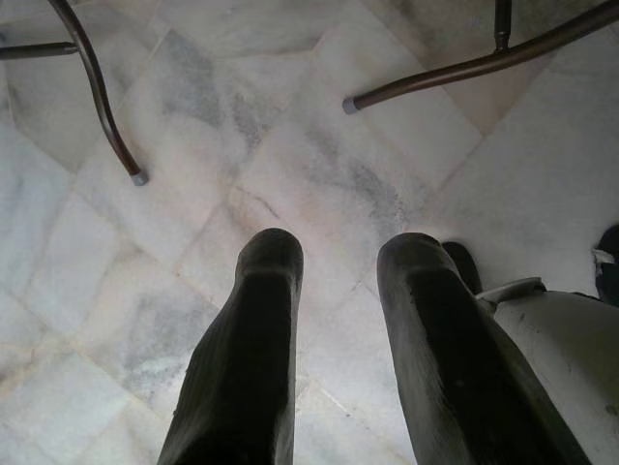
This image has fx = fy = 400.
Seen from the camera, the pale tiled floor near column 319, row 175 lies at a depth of 24.9 inches.
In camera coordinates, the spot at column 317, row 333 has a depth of 25.3 inches.
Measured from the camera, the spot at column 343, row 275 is 24.9 inches away.
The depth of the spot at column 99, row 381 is 28.5 inches.
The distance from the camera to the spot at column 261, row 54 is 25.2 inches.
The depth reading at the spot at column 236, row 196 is 25.9 inches.
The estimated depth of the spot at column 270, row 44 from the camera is 25.1 inches.
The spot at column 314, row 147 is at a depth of 24.9 inches.
